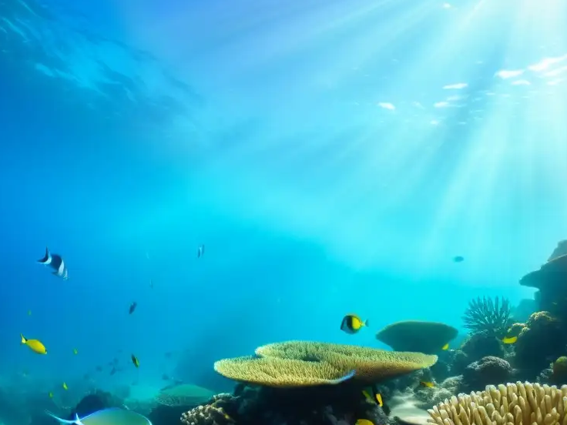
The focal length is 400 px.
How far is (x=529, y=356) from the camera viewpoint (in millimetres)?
8302

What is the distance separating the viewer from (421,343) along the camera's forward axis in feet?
32.9

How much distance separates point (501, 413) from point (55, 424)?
19953mm

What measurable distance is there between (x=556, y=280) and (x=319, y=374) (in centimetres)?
806

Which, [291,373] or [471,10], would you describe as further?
[471,10]

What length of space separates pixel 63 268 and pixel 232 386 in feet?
47.9

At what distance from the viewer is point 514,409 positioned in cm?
341

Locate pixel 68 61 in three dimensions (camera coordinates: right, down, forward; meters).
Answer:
(-14.33, -10.15, 27.36)

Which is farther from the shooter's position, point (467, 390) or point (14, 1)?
point (14, 1)

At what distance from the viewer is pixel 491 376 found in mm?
6893

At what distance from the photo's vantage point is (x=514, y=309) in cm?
2096

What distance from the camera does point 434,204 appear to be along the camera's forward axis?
50.9 metres

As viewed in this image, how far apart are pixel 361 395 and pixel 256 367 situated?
1480 mm

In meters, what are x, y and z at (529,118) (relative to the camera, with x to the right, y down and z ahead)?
(16.17, -6.14, 25.26)

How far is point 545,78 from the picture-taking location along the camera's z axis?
20955mm

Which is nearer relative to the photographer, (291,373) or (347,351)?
(291,373)

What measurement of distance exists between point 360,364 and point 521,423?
2.19 meters

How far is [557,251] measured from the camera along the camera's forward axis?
45.5 feet

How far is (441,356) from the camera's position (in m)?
11.4

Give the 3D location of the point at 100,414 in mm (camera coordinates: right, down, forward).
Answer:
(-2216, 2460, 5126)

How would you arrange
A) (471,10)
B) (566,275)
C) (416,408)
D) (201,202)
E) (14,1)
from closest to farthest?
(416,408) < (566,275) < (471,10) < (14,1) < (201,202)

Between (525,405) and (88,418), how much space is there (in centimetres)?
478

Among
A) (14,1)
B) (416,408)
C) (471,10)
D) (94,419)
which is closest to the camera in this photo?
(94,419)
